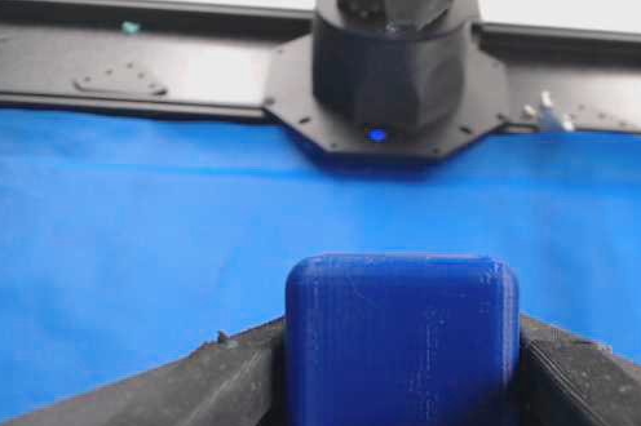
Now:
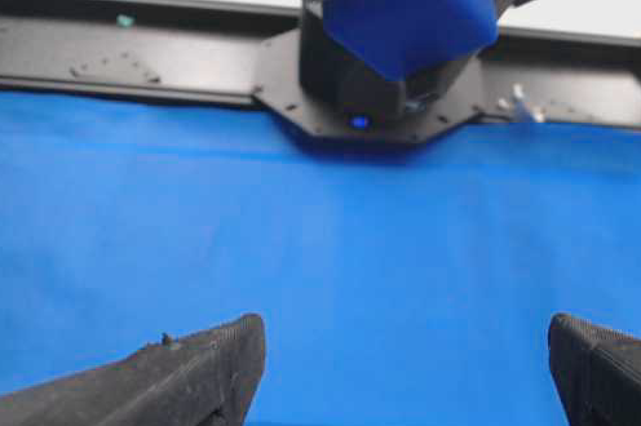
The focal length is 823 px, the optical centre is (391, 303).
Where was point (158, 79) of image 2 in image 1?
[165, 91]
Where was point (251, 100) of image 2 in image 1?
[263, 112]
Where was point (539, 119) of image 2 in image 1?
[568, 127]
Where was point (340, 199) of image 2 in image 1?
[358, 220]
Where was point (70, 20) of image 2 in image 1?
[74, 28]
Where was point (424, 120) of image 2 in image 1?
[445, 132]
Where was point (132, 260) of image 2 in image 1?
[138, 291]
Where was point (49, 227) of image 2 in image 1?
[51, 257]
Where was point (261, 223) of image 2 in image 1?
[274, 249]
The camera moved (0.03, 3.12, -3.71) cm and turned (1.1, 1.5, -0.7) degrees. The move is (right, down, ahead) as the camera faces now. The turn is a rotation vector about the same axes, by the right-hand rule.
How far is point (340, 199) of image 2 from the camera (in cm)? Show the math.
Same point in image 1: (358, 220)
Lens distortion: small
Corrected for the turn = (358, 220) rotated by (-1.1, -1.5, 0.7) degrees = (337, 235)
Shift in y = 235 - 199 = 36 px
Pixels from centre = 235 - 303 = -68 px
Depth = (focal length * move down - pixels from centre * move ahead) / shift = (823 * 3.12 - (-68) * (-3.71)) / 36 = (2567.76 - 252.28) / 36 = 2315.48 / 36 = 64.3 cm
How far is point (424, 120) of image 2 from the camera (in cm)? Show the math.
Same point in image 1: (445, 132)
Lens distortion: small
Corrected for the turn = (445, 132) rotated by (-1.1, -1.5, 0.7) degrees = (425, 149)
Shift in y = 149 - 120 = 29 px
Pixels from centre = 149 - 303 = -154 px
Depth = (focal length * move down - pixels from centre * move ahead) / shift = (823 * 3.12 - (-154) * (-3.71)) / 29 = (2567.76 - 571.34) / 29 = 1996.42 / 29 = 68.8 cm
